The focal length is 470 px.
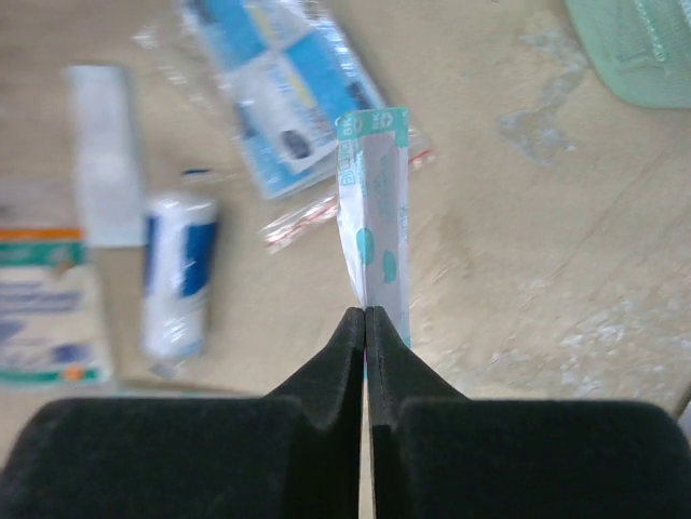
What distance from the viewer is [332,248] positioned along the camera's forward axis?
240mm

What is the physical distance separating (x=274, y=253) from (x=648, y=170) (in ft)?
0.60

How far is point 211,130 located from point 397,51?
3.81 inches

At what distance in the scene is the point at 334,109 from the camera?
20.8 cm

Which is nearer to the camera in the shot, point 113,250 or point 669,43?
point 669,43

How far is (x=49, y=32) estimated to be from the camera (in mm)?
234

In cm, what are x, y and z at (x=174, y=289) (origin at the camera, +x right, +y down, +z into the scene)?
(-8.2, 1.4, 22.9)

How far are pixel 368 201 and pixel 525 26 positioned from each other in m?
0.13

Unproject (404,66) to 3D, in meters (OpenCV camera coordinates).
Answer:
(0.027, -0.087, 0.212)

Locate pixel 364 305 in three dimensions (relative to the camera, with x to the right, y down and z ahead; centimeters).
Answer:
(0.6, 1.4, 14.3)

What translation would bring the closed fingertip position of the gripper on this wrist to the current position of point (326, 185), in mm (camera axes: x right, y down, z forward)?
(-15, -53, 79)

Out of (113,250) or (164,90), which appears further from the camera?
(113,250)

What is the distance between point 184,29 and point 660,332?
0.27 m

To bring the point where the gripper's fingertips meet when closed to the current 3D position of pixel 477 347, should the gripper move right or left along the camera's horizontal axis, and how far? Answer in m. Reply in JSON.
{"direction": "right", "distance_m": 0.063}

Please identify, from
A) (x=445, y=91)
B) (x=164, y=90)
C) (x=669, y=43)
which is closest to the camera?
(x=669, y=43)

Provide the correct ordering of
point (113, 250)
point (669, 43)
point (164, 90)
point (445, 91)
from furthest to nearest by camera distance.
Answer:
point (113, 250) → point (164, 90) → point (445, 91) → point (669, 43)

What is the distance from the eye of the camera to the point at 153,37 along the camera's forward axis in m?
0.23

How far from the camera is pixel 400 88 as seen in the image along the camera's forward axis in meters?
0.21

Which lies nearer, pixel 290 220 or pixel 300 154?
pixel 300 154

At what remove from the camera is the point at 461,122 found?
0.702ft

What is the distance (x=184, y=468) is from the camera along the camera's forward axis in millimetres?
32

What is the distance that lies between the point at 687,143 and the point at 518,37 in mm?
89

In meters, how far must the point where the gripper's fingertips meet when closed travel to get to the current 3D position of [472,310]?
0.11

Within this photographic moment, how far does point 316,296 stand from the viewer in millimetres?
248

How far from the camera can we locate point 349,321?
128mm

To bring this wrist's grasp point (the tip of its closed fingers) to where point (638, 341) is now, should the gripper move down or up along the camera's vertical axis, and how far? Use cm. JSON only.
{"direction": "down", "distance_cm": 2.3}
